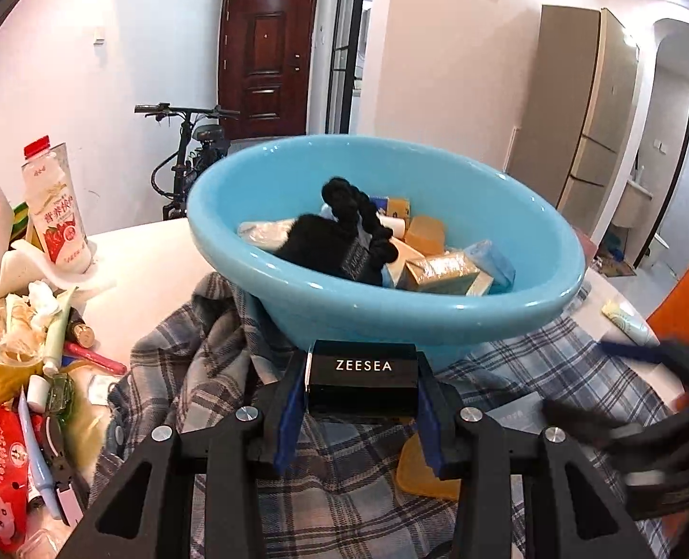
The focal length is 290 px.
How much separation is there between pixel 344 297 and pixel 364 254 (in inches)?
2.33

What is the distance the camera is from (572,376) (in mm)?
210

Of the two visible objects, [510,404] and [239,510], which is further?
[510,404]

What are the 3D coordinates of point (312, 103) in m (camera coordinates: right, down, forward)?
(-0.423, -2.211, 3.175)

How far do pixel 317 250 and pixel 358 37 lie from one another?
7.968 feet

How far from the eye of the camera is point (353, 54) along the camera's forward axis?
1.807 m

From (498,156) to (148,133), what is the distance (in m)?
2.098

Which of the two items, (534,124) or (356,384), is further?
(534,124)

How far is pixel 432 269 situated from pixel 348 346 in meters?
0.089

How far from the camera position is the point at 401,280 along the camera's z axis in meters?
0.180

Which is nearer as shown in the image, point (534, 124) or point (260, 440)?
point (260, 440)

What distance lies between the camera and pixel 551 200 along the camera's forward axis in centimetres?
131.0

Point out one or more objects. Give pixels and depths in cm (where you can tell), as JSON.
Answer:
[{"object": "blue basin", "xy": [452, 318], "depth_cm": 9.8}, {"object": "black ZEESEA box", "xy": [363, 378], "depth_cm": 9.8}, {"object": "plaid cloth", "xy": [347, 513], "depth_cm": 12.8}, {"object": "milk bottle", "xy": [54, 213]}]

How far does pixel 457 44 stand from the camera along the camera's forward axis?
3.444 ft

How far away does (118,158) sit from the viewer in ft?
3.135

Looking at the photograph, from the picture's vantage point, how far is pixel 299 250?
0.461ft

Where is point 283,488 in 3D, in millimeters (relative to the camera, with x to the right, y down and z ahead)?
(-38, 125, 140)

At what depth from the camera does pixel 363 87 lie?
4.473 feet
